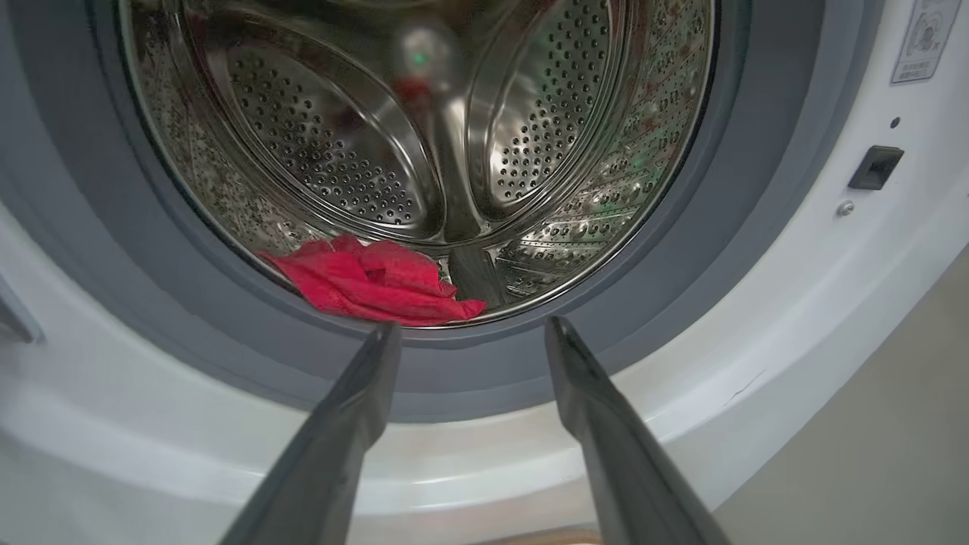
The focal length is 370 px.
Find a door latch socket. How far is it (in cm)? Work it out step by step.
Pixel: (874, 168)
Endpoints: (864, 188), (889, 147)
Apparent size = sqrt((889 - 864)**2 + (188 - 147)**2) = 48 px
True size ~ 2.1 cm
Distance = focal length * true size / apparent size = 370 * 2.1 / 48 = 16.2 cm
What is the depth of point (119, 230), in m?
0.132
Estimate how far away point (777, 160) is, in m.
0.157
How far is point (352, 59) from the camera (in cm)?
38.4
